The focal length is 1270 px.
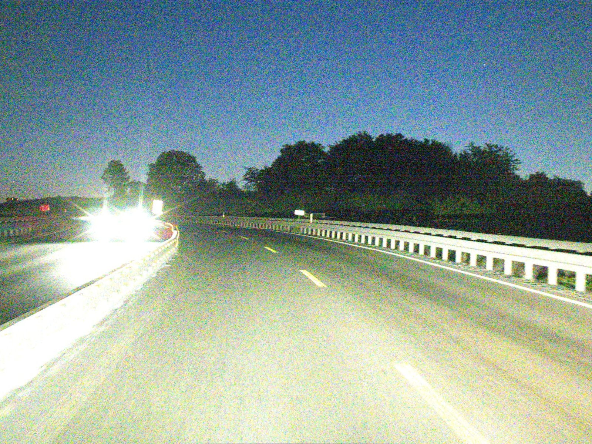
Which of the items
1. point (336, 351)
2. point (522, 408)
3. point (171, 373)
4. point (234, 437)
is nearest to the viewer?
point (234, 437)

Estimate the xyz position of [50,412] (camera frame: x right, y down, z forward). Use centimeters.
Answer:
(-179, 138, 921)

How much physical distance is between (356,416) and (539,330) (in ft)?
22.8

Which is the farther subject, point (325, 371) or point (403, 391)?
point (325, 371)

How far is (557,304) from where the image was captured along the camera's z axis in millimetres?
19604

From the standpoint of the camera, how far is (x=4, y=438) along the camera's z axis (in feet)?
26.8

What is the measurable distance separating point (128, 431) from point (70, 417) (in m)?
0.73

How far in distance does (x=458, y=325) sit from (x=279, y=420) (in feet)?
24.9

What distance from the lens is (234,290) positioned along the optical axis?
2202cm

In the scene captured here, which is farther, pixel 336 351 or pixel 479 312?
pixel 479 312

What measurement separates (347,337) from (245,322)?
2028mm

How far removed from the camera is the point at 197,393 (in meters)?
10.1

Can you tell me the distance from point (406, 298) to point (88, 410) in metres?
12.0

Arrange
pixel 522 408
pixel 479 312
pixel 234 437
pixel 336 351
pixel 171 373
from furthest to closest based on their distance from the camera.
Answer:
1. pixel 479 312
2. pixel 336 351
3. pixel 171 373
4. pixel 522 408
5. pixel 234 437

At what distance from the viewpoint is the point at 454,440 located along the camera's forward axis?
328 inches

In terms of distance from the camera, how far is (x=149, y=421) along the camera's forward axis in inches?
349

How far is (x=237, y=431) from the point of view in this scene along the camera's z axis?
8443 millimetres

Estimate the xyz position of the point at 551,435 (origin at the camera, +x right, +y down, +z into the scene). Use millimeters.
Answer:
(1706, 1416, 8477)

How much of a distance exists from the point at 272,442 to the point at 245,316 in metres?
8.89

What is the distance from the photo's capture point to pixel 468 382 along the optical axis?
10972 millimetres

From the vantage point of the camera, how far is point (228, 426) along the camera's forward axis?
8628mm

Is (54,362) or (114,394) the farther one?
(54,362)

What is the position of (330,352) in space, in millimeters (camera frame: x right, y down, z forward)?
(360, 1334, 13048)
